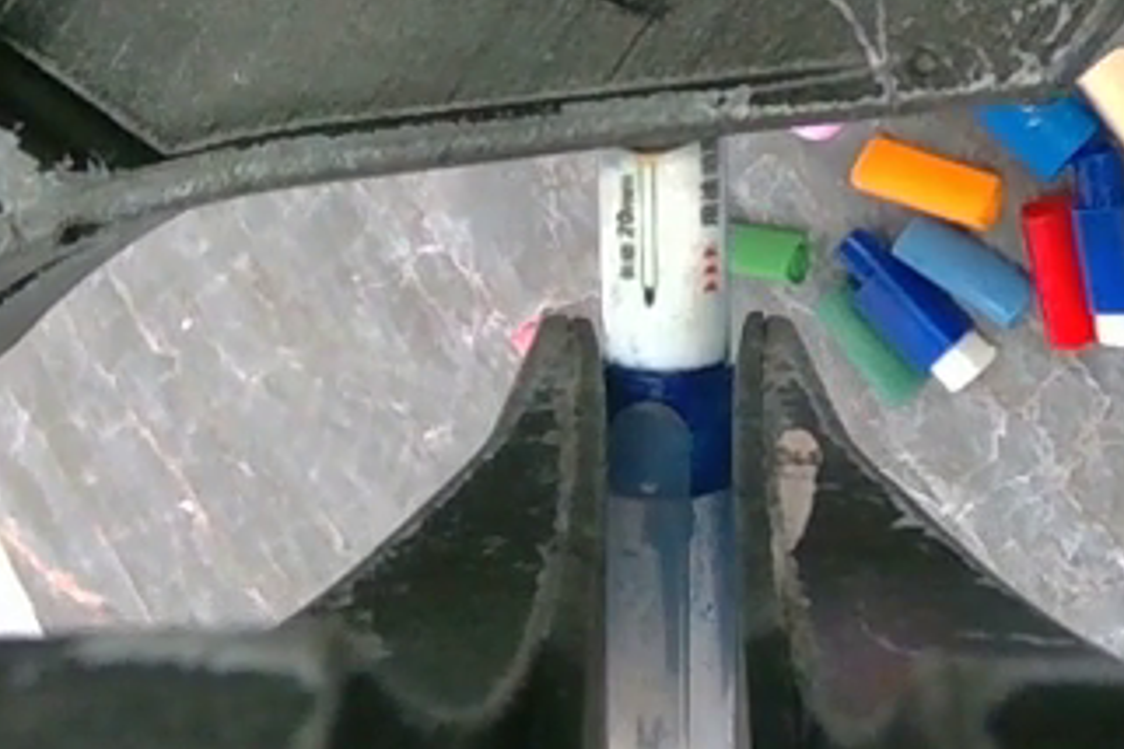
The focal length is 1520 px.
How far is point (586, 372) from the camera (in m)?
0.122
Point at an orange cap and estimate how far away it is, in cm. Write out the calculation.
Location: (922, 180)
Endpoints: (859, 159), (998, 207)
Size in the image = √((998 − 859)² + (207 − 159)²) = 147 px
Physical size ≈ 3.2 cm
Depth = focal length × physical size ÷ size in the image = 1520 × 3.2 ÷ 147 = 33.1 cm
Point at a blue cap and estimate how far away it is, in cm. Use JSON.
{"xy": [1034, 138], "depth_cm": 30.0}
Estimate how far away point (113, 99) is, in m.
0.119
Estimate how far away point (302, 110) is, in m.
0.118
